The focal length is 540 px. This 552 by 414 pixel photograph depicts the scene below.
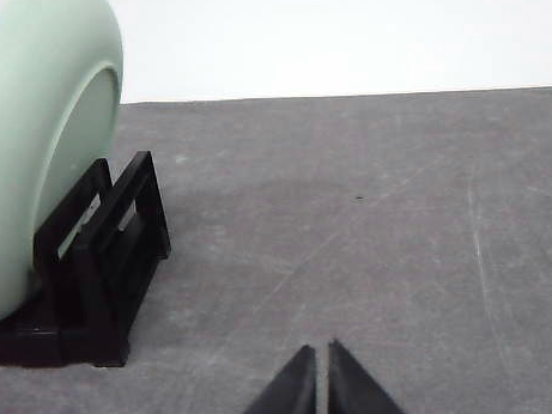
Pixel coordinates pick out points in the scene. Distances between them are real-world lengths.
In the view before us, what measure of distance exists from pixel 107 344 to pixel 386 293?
0.167 m

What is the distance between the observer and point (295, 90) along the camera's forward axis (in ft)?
2.332

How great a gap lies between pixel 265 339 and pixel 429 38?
0.500 m

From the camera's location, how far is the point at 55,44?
0.798 ft

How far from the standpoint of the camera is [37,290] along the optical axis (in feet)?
0.974

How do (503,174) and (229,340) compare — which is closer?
(229,340)

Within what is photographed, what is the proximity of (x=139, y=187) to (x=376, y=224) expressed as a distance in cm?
17.9

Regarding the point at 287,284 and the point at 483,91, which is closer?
the point at 287,284

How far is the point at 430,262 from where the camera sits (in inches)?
14.33

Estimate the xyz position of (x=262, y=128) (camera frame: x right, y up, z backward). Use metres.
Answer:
(-0.014, 0.088, -0.616)

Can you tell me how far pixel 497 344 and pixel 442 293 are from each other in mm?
51

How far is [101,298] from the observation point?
0.928 ft

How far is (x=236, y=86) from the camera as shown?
0.714m

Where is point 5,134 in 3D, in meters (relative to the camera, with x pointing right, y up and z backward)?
(-0.107, 0.028, -0.227)

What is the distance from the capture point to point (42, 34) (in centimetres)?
23.8

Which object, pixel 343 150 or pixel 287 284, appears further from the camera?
pixel 343 150

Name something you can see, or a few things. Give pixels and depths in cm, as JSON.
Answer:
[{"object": "green plate", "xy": [11, 163], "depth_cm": 23.1}]

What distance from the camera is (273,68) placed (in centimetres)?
70.0
